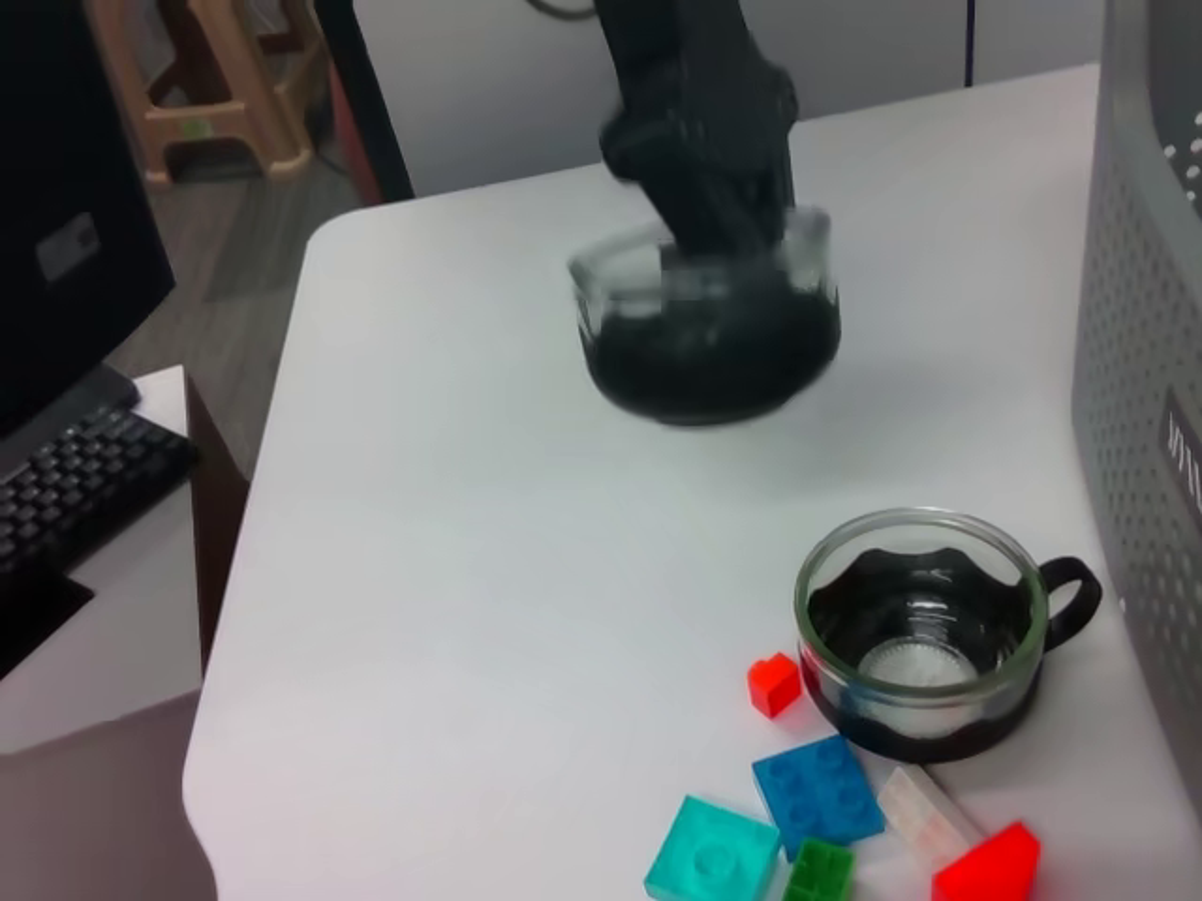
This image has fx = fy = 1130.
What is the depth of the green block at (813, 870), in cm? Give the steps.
Real size ≈ 1.7 cm
Endpoints: (793, 870), (851, 870)
Apparent size = 851 - 793 = 58 px
Depth = focal length · real size / apparent size = 1130 · 1.7 / 58 = 33.1 cm
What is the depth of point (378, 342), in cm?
58.9
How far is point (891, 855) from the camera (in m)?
0.341
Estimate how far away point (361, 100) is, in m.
1.210
